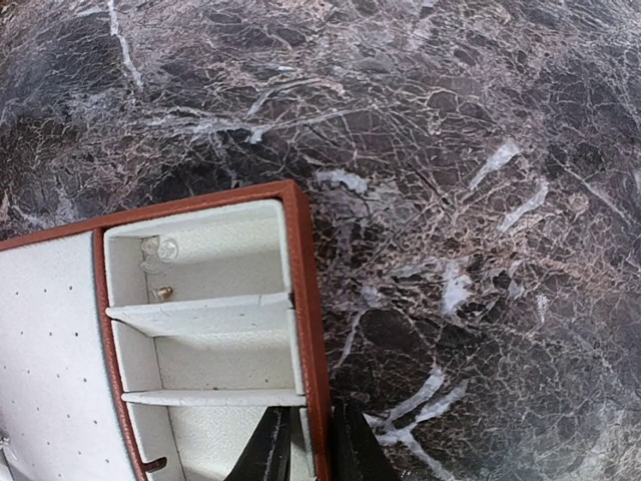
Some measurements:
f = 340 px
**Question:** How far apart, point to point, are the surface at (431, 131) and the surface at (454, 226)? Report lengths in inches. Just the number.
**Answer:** 1.2

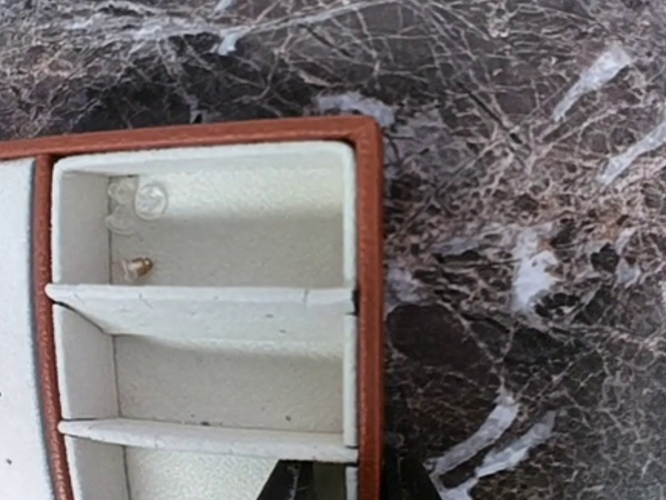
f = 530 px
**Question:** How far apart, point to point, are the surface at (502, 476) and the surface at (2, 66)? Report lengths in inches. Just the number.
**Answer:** 5.9

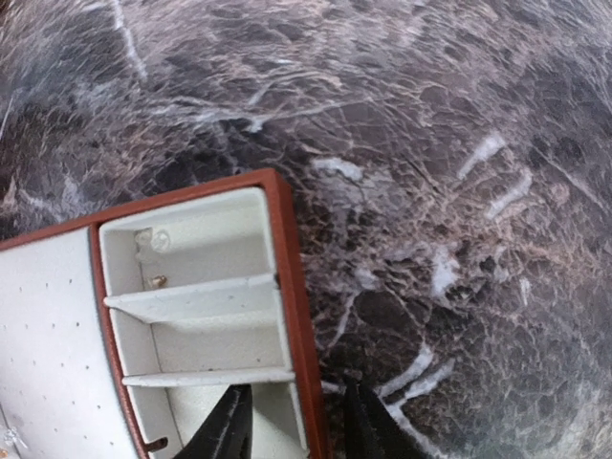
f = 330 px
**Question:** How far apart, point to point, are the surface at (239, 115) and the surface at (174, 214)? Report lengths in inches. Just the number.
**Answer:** 1.6

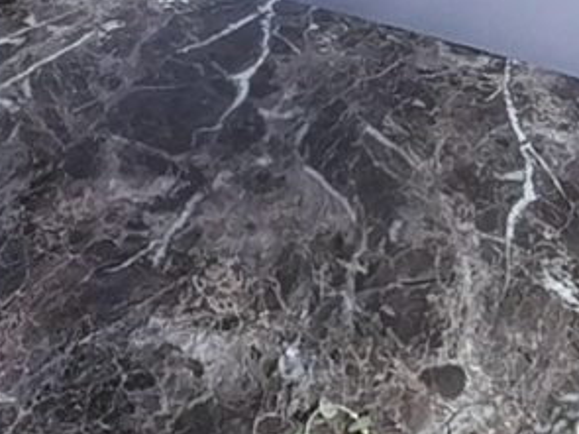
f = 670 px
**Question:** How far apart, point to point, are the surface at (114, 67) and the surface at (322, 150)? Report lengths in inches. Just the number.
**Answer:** 5.3

